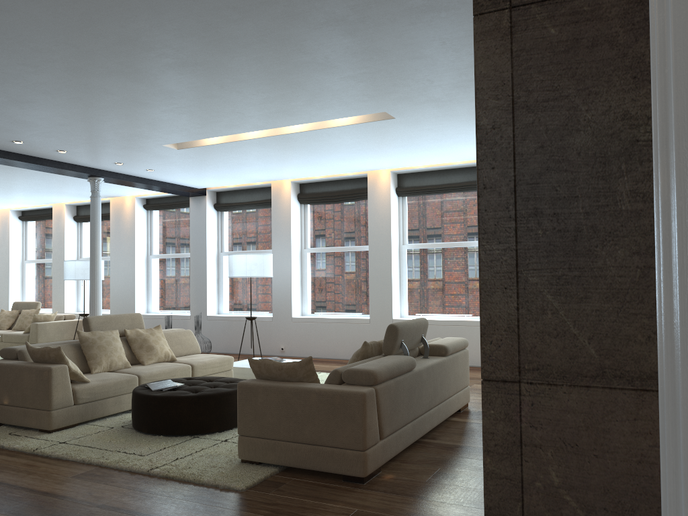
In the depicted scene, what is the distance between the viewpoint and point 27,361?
5.56 metres

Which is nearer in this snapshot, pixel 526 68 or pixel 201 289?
pixel 526 68

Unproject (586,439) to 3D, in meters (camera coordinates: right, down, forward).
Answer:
(0.61, 0.46, 1.50)

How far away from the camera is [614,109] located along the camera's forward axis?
149 centimetres

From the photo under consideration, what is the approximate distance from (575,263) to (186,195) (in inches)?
402

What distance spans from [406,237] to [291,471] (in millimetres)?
6016

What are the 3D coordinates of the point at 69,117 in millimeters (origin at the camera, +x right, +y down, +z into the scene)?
(-2800, -1436, 6078)

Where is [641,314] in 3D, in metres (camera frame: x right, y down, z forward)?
(0.72, 0.14, 1.45)

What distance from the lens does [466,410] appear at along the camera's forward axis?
5837mm

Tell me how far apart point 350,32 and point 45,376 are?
150 inches

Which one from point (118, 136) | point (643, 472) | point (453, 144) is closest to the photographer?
point (643, 472)

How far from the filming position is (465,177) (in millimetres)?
9136

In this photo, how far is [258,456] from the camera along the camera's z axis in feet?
13.5

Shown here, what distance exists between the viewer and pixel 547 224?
61.2 inches

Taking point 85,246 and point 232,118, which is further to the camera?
point 85,246

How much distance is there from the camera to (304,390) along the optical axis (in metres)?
3.97

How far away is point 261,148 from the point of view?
7656 mm

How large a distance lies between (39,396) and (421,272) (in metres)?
5.87

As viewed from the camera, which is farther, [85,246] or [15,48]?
[85,246]

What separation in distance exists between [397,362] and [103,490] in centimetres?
212

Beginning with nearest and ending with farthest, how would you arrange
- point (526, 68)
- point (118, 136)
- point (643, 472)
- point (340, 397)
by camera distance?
point (643, 472) < point (526, 68) < point (340, 397) < point (118, 136)

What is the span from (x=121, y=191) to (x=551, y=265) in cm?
1071

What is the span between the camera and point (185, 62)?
4601 mm
